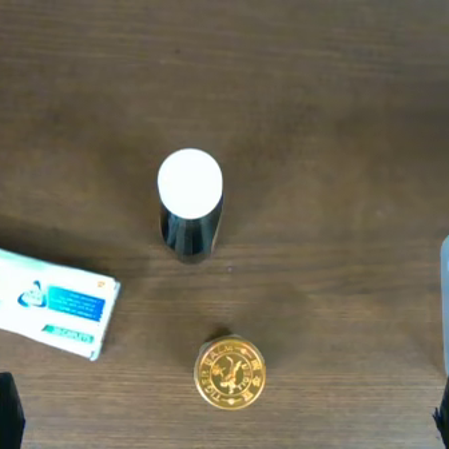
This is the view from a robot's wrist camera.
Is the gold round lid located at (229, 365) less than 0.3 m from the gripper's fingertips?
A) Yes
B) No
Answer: A)
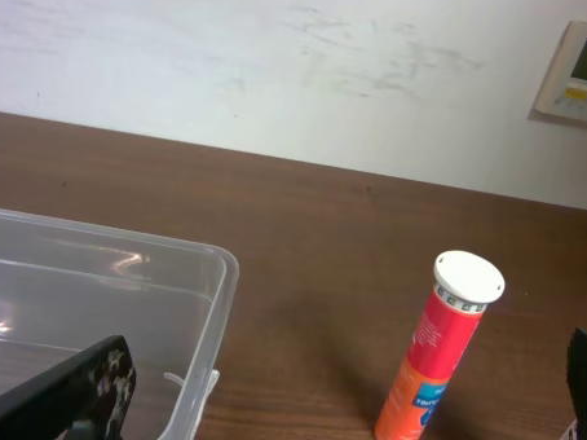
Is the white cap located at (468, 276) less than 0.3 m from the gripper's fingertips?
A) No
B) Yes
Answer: B)
